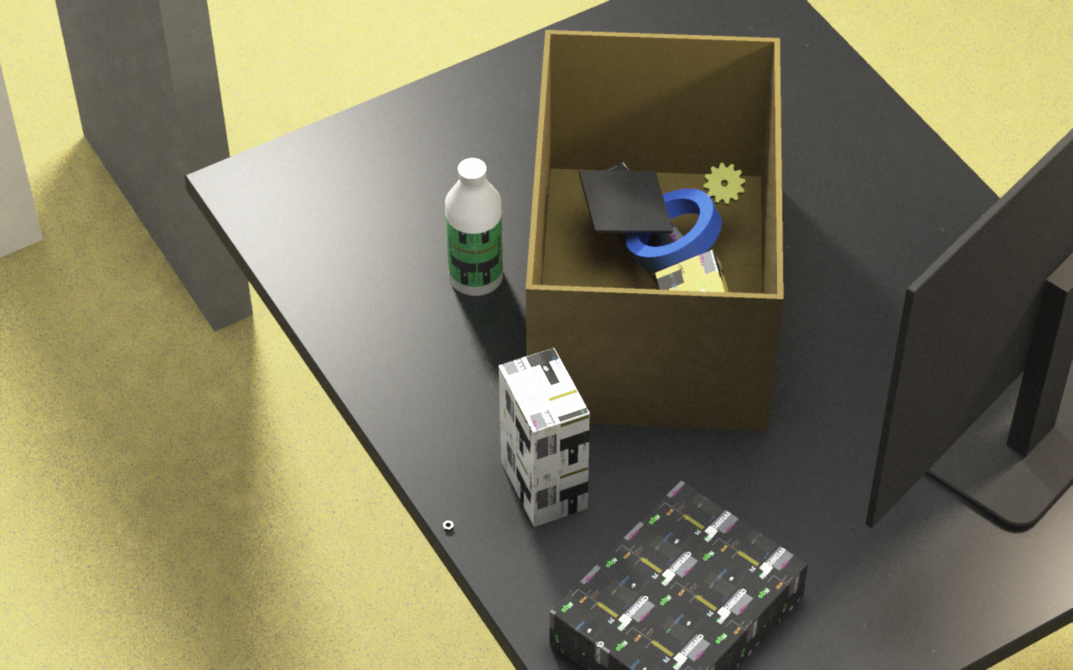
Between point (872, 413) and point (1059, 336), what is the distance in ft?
0.88

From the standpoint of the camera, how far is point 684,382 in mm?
2551

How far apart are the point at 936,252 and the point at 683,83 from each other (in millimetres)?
350

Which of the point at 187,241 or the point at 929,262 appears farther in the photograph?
the point at 187,241

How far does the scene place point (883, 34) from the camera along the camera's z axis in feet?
14.05

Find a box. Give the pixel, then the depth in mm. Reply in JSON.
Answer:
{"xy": [544, 436], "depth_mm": 2416}

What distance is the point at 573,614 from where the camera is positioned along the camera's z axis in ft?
7.84

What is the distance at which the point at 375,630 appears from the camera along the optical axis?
137.65 inches

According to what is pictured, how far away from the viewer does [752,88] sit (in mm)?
2734

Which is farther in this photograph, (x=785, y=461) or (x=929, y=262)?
(x=929, y=262)

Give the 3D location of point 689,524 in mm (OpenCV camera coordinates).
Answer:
(155, 193, 2458)

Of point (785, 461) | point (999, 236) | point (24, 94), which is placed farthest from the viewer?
point (24, 94)

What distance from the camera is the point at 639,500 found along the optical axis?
8.369 ft

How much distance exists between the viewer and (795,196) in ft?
9.28

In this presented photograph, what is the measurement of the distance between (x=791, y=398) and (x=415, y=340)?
0.42 metres

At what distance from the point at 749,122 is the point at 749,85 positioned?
5.9 centimetres

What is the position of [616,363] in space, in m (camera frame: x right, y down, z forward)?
(0.084, 0.029, 2.533)

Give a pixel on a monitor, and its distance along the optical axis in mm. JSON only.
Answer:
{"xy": [980, 349], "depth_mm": 2332}

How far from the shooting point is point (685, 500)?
2477mm
